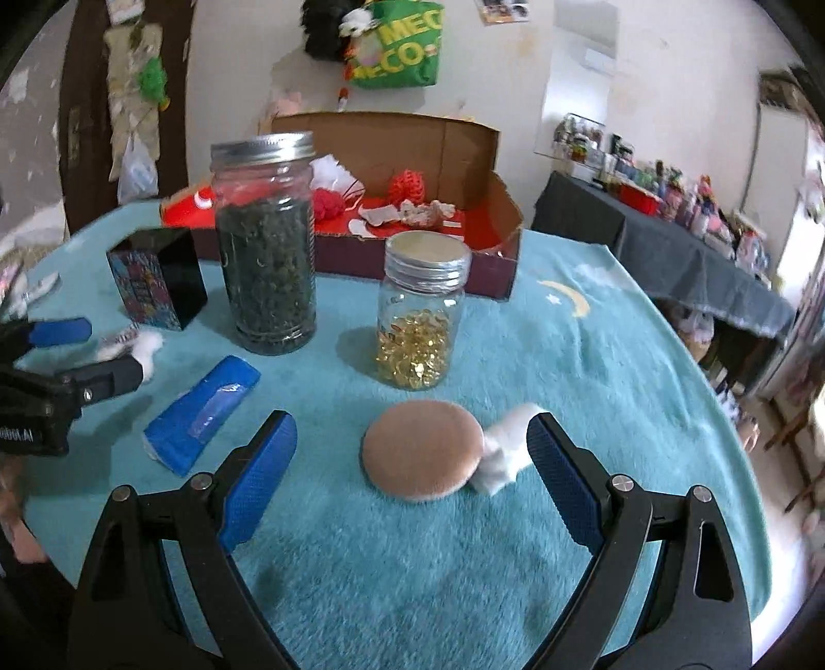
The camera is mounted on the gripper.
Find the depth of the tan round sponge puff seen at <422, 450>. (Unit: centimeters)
About 12.3cm.

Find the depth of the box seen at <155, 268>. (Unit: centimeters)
About 15.8cm.

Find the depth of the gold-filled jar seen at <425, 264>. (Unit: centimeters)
About 13.3cm.

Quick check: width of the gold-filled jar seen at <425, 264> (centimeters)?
My estimate is 4.2cm.

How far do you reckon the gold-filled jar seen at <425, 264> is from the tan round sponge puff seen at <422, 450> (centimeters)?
Roughly 7.7cm.

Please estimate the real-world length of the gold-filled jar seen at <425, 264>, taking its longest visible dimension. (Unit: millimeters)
Looks like 85mm.

